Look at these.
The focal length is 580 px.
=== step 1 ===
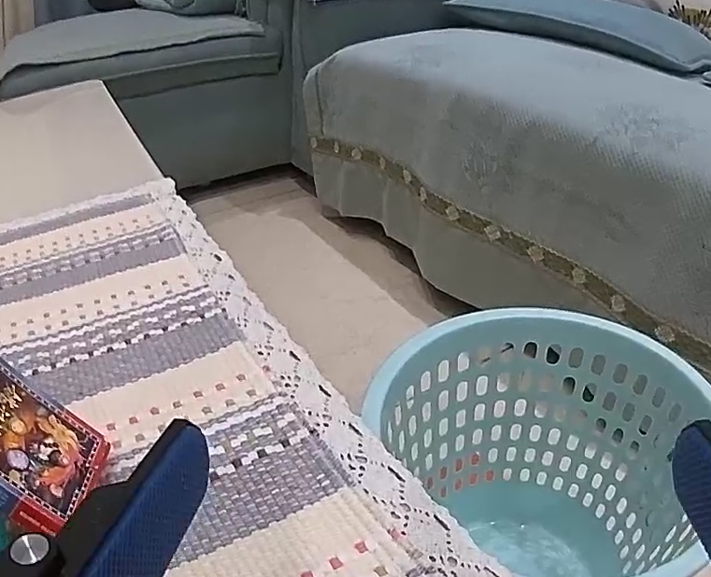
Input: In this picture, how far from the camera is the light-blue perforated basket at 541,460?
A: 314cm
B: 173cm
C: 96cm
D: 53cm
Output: D
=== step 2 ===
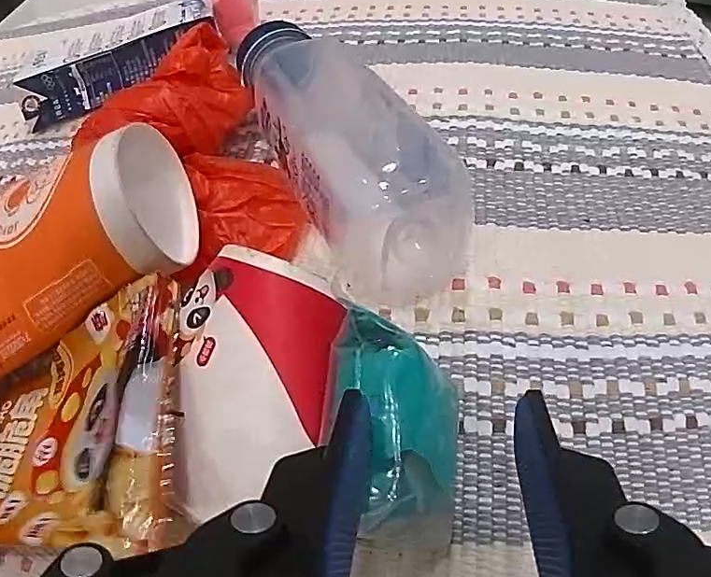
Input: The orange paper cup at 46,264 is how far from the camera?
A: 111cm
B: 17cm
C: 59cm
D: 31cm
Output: B
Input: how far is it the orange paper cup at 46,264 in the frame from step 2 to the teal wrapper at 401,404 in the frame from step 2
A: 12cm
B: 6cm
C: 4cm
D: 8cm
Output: A
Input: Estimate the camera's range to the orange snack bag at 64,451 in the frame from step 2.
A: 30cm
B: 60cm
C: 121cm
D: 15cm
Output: D
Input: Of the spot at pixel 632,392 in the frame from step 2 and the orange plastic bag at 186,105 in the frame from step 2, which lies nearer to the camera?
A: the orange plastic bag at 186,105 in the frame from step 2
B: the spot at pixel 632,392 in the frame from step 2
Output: B
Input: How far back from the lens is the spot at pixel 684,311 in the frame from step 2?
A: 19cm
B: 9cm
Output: A
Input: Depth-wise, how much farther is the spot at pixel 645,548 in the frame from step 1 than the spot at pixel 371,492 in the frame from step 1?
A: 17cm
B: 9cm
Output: A
